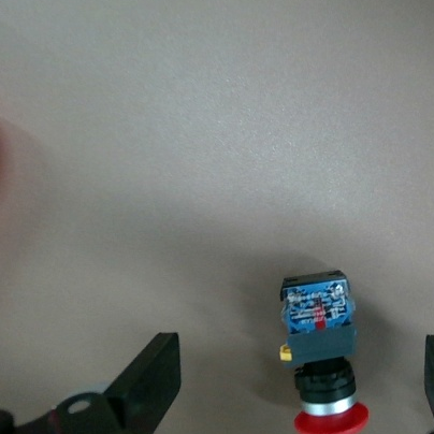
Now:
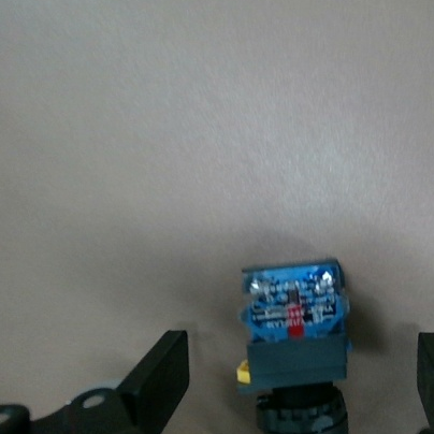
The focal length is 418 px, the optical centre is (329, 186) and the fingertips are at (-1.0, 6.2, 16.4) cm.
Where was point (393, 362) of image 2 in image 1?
[383, 340]
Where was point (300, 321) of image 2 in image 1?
[323, 318]
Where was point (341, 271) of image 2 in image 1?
[347, 282]
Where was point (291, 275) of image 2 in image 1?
[316, 288]
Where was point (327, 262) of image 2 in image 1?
[339, 278]
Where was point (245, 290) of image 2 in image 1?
[284, 298]
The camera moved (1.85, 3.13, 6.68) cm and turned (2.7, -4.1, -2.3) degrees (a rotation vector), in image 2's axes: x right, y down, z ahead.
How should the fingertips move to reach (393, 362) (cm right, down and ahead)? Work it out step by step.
Match in image 1: (383, 340)
Lens distortion: small
With the camera's turn undone = (383, 340) rotated by (-2.7, 4.1, 2.3) degrees = (408, 367)
Disparity in x = 408 − 393 = 15 px
Pixels from centre = 408 − 329 = 79 px
Depth = (focal length × move right − pixels from centre × move ahead) / disparity = (418 × 1.85 − 79 × 6.68) / 15 = (773.3 − 527.72) / 15 = 245.58 / 15 = 16.4 cm
Right of the camera = (x − centre x) × depth / focal length = (393 − 329) × 16.4 / 418 = 2.5 cm
Down from the camera = (y − centre y) × depth / focal length = (362 − 186) × 16.4 / 418 = 6.9 cm
From the fingertips = (right, down, depth) − fingertips = (2.5, 6.9, 16.4) − (-1.0, 6.2, 16.4) = (3.5, 0.7, 0.0) cm
Between the fingers? maybe
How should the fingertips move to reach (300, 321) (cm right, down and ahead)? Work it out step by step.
Match in image 1: (323, 318)
Lens distortion: small
With the camera's turn undone = (323, 318) rotated by (-2.7, 4.1, 2.3) degrees = (347, 340)
Disparity in x = 347 − 300 = 47 px
Pixels from centre = 347 − 329 = 18 px
Depth = (focal length × move right − pixels from centre × move ahead) / disparity = (418 × 1.85 − 18 × 6.68) / 47 = (773.3 − 120.24) / 47 = 653.06 / 47 = 13.9 cm
Right of the camera = (x − centre x) × depth / focal length = (300 − 329) × 13.9 / 418 = -1.0 cm
Down from the camera = (y − centre y) × depth / focal length = (321 − 186) × 13.9 / 418 = 4.5 cm
From the fingertips = (right, down, depth) − fingertips = (-1.0, 4.5, 13.9) − (-1.0, 6.2, 16.4) = (0.0, -1.7, -2.5) cm
Between the fingers? no
